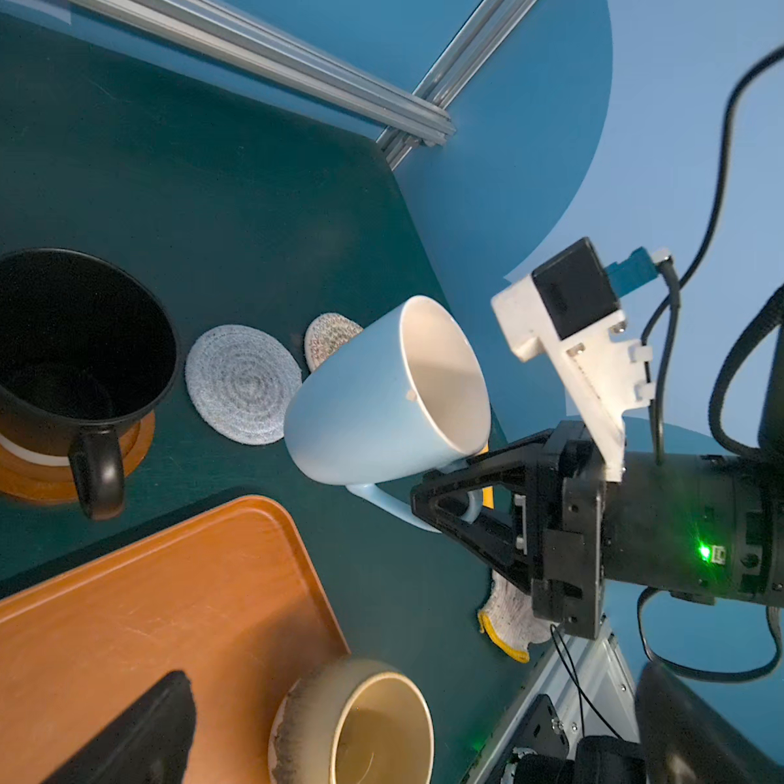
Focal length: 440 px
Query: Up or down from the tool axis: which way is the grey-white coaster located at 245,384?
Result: down
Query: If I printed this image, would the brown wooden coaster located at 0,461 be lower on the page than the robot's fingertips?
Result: nope
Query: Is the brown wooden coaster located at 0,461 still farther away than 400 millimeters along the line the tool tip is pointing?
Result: nope
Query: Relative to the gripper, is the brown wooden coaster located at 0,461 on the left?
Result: yep
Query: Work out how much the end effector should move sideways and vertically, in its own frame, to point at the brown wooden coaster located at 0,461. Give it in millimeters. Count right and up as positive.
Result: -233, -40
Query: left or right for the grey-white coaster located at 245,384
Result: left
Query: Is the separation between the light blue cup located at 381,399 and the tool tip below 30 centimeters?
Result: yep
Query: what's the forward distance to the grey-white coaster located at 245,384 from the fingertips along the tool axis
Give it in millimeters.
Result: 290
